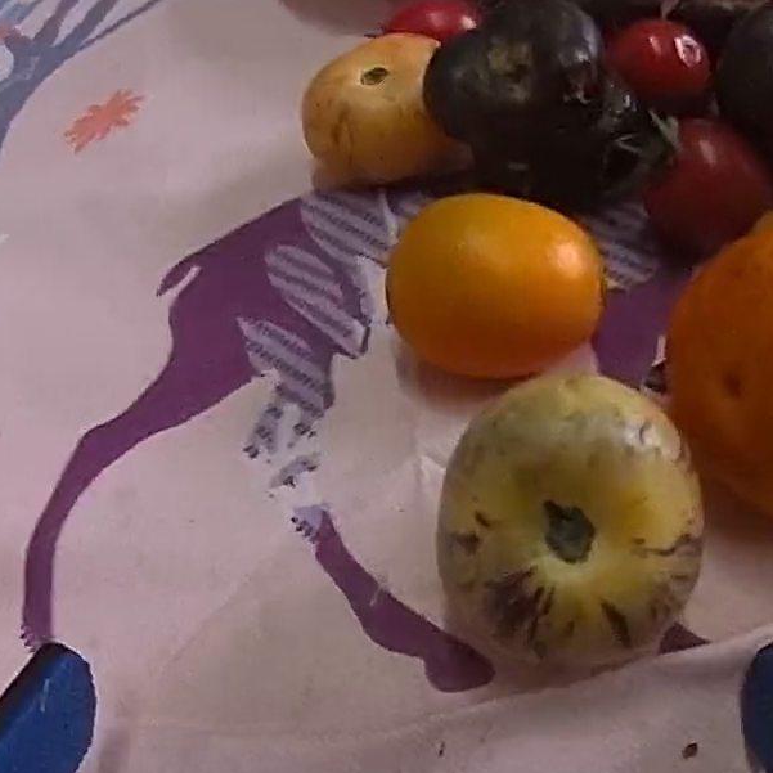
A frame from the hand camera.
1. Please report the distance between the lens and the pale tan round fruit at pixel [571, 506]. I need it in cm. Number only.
9.9
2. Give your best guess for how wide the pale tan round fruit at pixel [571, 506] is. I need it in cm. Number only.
3.6
